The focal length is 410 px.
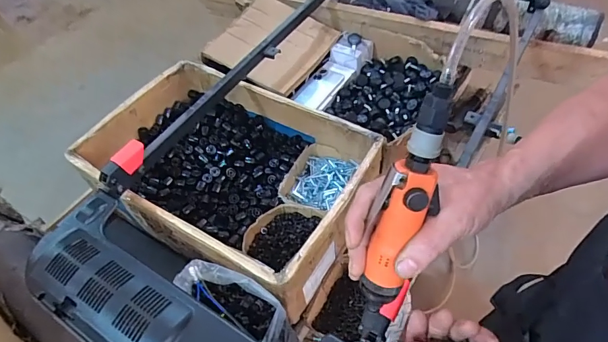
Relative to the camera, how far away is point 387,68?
1032 millimetres

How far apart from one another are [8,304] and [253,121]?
22.20 inches

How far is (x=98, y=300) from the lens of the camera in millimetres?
535

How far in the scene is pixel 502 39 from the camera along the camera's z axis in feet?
3.02

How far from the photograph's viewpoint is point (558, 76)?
3.113 ft

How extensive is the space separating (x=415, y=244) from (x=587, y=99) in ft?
0.81

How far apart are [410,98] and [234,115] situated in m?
0.41

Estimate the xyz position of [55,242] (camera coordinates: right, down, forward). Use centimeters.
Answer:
(-36.9, 10.6, 60.9)

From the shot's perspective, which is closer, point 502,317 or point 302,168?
point 502,317

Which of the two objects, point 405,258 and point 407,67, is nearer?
point 405,258

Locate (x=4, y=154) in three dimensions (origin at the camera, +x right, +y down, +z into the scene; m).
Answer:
(-1.476, -0.080, 2.017)

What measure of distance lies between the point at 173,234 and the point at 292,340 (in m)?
0.27

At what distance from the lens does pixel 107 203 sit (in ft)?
2.13

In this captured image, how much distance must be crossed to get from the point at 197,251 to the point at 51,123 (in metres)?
1.75

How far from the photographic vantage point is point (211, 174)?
0.89m

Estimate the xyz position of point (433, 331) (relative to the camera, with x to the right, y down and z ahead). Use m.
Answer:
(0.137, 0.169, 0.433)

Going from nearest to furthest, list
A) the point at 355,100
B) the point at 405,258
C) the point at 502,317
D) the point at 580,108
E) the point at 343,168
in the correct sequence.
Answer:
1. the point at 405,258
2. the point at 580,108
3. the point at 502,317
4. the point at 343,168
5. the point at 355,100

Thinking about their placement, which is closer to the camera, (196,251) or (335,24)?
(196,251)

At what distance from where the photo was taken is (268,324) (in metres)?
0.58

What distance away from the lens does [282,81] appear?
975 mm

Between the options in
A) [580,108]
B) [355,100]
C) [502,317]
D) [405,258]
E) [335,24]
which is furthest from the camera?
[335,24]

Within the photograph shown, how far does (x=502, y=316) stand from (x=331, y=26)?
32.51 inches

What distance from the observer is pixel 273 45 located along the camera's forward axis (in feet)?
3.06
